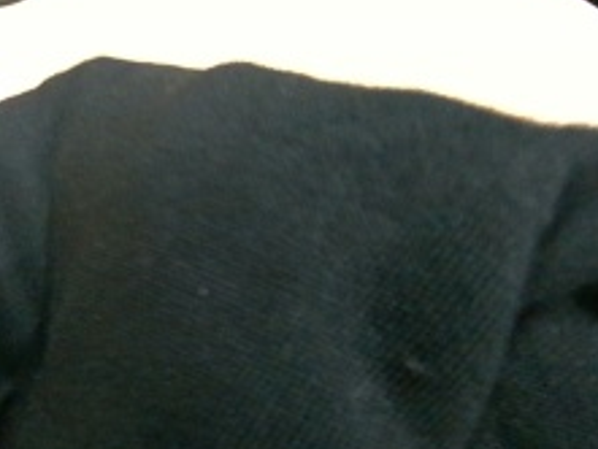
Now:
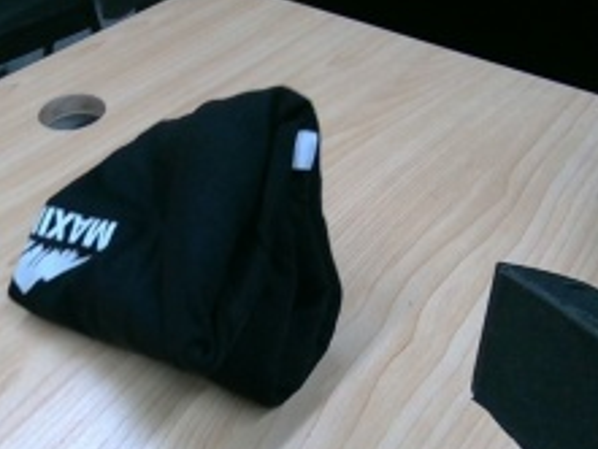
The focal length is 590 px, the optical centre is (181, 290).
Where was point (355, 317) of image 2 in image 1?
out of view
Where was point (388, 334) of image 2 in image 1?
out of view
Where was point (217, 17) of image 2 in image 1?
out of view
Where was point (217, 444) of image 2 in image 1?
out of view
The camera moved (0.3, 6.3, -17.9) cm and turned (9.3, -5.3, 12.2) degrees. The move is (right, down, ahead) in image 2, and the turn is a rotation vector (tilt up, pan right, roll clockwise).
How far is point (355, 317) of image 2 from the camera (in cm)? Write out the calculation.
Same point in image 1: out of view, so can't triangulate
Depth ≈ 28.9 cm
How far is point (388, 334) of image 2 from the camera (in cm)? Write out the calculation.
Same point in image 1: out of view, so can't triangulate
Depth ≈ 28.1 cm
